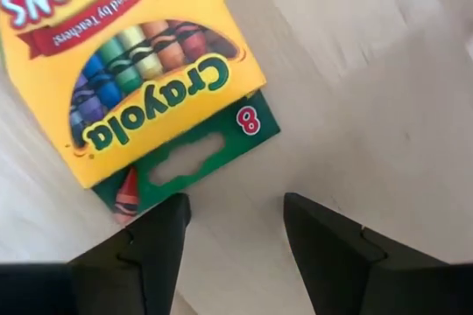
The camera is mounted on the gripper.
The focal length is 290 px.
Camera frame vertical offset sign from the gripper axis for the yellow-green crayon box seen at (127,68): up
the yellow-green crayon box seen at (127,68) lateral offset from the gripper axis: left 37 millimeters
